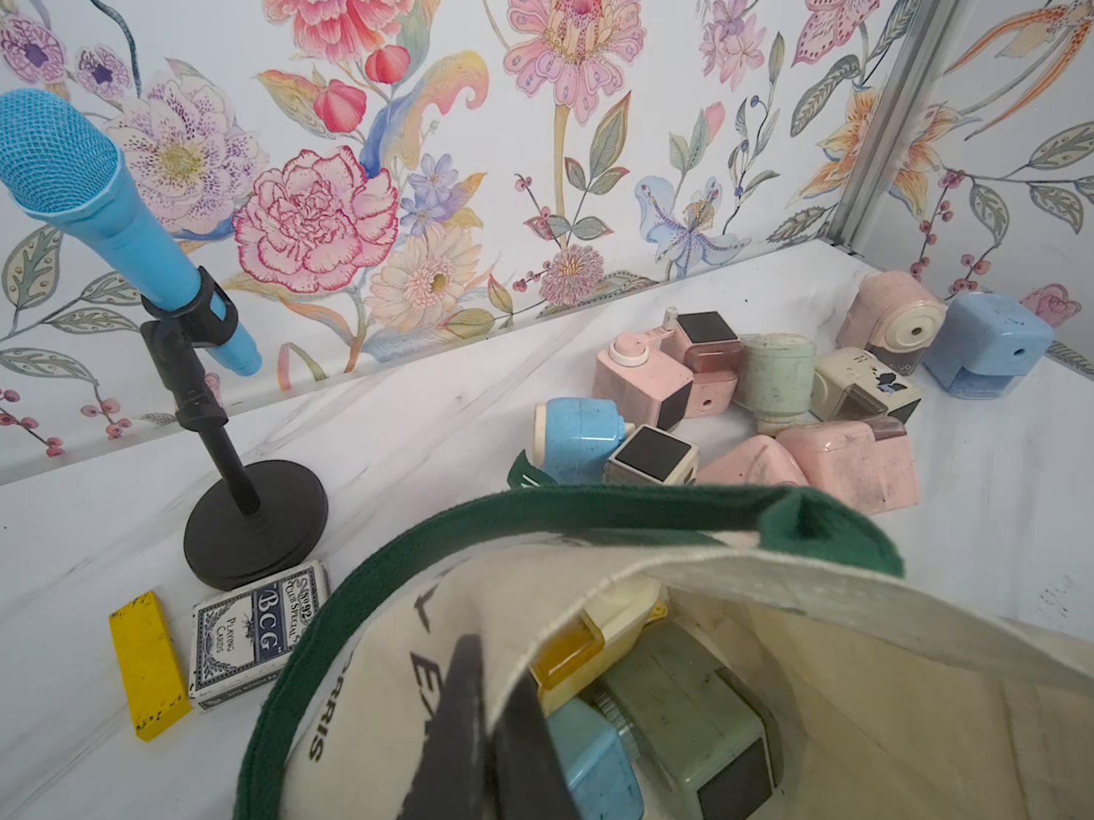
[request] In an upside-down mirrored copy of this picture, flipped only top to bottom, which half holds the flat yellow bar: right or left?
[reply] Left.
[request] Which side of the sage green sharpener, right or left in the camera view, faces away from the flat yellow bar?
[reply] Right.
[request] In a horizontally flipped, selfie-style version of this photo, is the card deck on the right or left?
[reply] Right.
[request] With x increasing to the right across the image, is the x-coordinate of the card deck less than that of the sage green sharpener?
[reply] Yes.
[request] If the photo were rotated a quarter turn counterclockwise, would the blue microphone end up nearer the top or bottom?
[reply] Bottom.
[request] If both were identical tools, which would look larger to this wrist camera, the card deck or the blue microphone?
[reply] The blue microphone.
